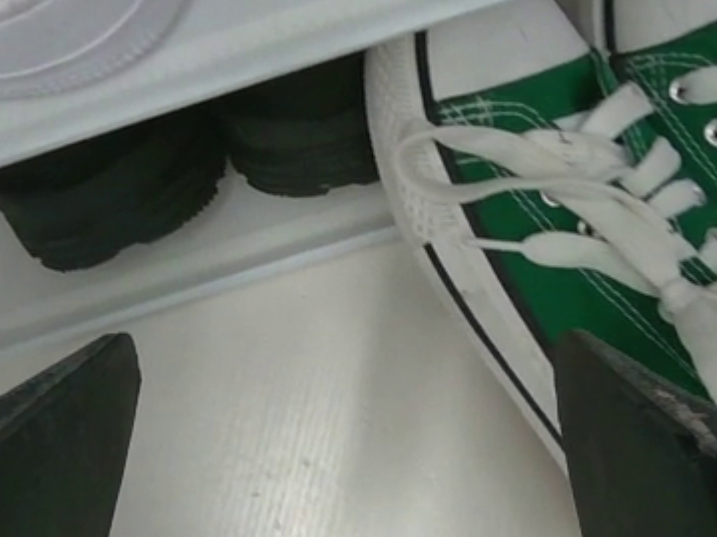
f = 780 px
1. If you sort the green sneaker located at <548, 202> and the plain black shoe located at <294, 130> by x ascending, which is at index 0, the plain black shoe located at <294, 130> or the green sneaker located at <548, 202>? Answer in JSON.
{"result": "the plain black shoe"}
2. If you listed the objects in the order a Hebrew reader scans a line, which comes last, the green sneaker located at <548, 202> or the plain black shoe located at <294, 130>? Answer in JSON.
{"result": "the plain black shoe"}
